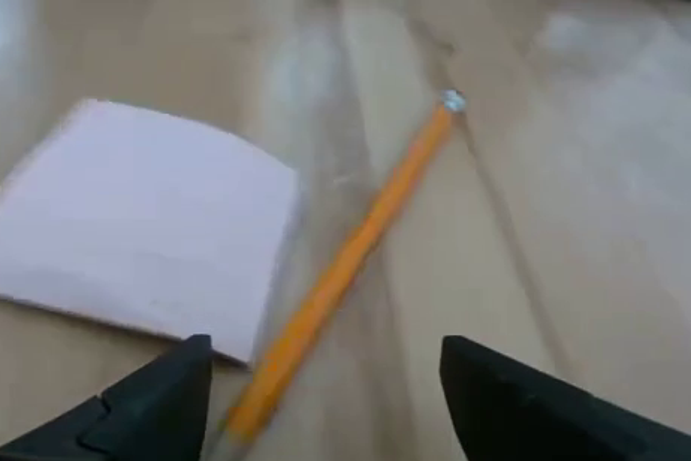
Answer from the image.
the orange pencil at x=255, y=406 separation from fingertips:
0.8 inches.
